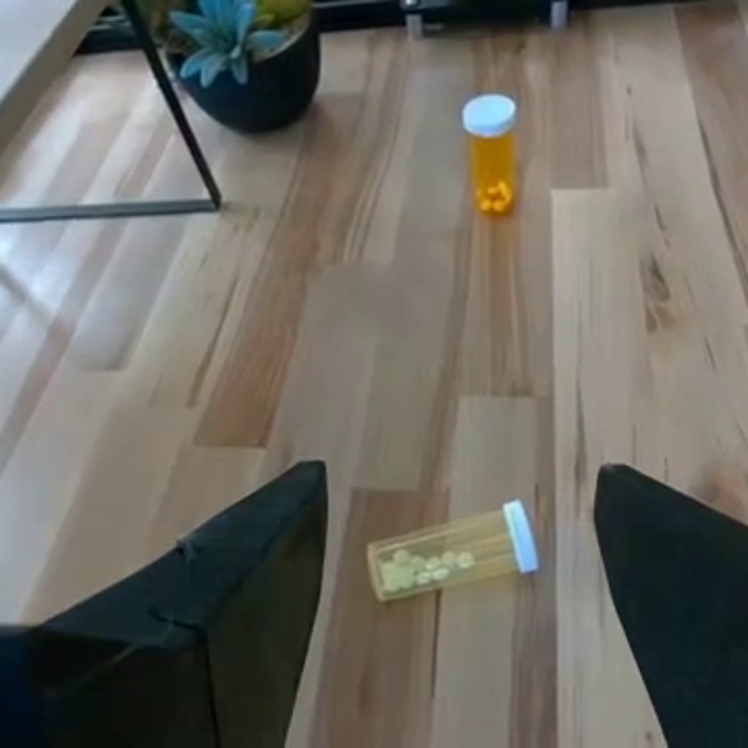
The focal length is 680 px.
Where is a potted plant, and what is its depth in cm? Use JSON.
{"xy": [239, 42], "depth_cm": 39.4}
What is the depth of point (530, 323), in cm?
34.1
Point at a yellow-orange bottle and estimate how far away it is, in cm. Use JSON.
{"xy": [489, 111], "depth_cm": 34.7}
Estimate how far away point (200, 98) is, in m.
0.420
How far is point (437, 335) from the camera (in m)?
0.346
